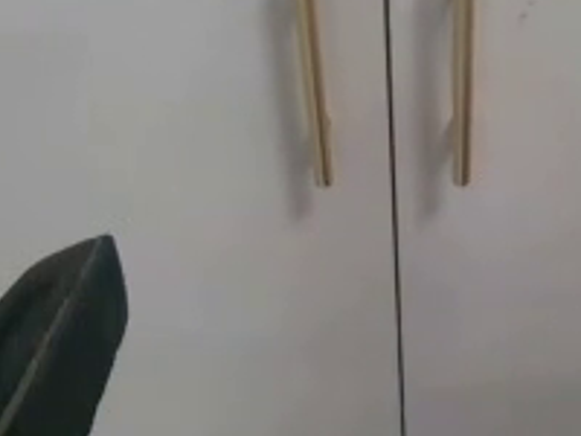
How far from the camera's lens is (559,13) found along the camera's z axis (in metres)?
0.502

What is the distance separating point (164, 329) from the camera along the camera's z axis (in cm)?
68.1

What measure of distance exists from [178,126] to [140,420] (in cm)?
28.0

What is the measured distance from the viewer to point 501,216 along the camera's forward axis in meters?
0.591

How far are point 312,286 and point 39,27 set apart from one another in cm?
23.2

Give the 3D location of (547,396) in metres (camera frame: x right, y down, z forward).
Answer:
(0.194, 0.136, 0.696)

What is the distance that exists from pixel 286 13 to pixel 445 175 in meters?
0.139

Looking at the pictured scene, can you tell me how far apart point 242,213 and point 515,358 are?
0.751 feet

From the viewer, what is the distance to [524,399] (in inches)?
27.58

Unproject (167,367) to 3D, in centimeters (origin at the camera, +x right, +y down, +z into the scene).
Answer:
(-9.0, 11.1, 70.6)

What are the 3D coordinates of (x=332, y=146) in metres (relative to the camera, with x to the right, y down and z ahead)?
(0.025, -0.041, 0.569)

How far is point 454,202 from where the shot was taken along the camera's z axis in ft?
1.927

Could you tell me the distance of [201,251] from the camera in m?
0.632

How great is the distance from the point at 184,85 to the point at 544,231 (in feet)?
0.782

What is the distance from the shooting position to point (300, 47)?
1.630 feet

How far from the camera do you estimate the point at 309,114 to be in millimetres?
526

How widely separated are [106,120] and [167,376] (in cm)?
22.3

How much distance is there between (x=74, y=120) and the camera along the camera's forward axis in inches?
22.69
